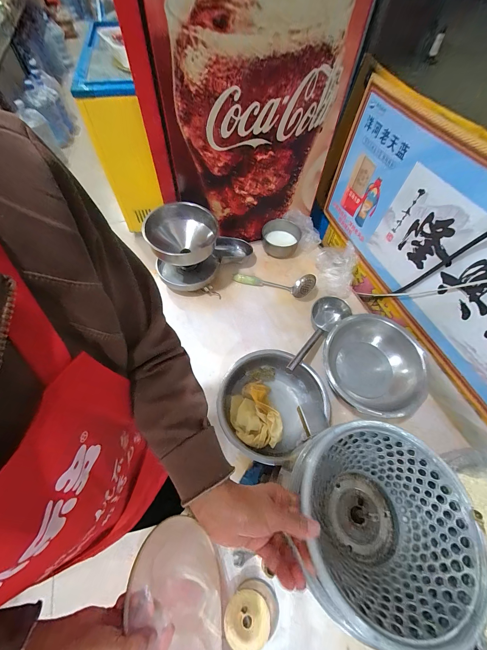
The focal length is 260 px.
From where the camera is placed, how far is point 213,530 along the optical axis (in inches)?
10.82

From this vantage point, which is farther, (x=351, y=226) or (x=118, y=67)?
(x=118, y=67)

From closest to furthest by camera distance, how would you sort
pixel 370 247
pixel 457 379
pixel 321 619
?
pixel 321 619 → pixel 457 379 → pixel 370 247

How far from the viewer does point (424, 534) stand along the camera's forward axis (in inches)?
14.05

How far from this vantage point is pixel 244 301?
104.5 centimetres

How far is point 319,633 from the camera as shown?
0.57 metres

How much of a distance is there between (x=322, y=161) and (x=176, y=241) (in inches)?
25.30

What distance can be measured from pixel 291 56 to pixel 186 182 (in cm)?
48.8

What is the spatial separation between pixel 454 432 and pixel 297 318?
2.036ft

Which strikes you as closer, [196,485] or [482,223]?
[196,485]

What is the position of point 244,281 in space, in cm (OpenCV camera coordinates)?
(0.4, -18.4, 108.0)

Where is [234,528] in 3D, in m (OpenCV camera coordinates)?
(-0.009, 0.216, 0.274)

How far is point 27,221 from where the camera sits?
0.17 metres

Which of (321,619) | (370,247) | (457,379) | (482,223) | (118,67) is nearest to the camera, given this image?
(321,619)

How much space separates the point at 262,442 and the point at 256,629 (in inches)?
14.54

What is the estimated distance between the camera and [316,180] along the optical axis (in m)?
1.06

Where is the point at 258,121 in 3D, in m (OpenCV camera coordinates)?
(0.048, -0.654, 0.827)

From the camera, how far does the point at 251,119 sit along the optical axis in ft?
2.73

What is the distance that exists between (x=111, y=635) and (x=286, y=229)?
1.25m

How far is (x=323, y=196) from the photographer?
124.4 centimetres

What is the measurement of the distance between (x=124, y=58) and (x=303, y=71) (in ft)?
4.03

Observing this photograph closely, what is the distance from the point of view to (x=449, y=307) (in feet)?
2.55
